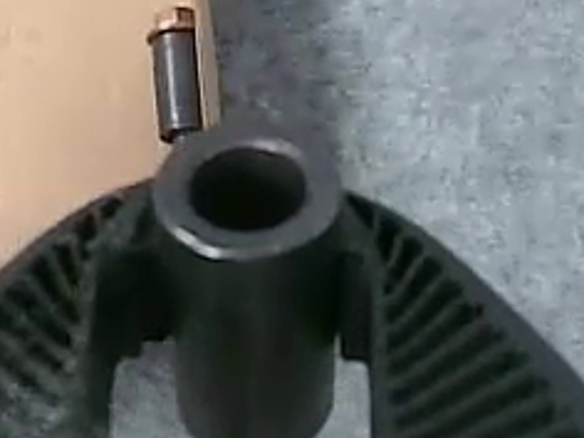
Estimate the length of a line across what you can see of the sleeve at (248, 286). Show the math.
Physical size: about 1.9 cm
Endpoints: (173, 290), (346, 283)
Size in pixels = sqrt((346 - 173)^2 + (290 - 283)^2) = 173 px
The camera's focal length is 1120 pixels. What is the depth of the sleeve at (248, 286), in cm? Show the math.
Distance from the camera = focal length * physical size / size in pixels = 1120 * 1.9 / 173 = 12.3 cm
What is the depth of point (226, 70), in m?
0.38
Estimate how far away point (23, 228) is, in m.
0.36
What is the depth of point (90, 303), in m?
0.11
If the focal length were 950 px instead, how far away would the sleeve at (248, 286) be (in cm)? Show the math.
Distance from the camera = focal length * physical size / size in pixels = 950 * 1.9 / 173 = 10.4 cm
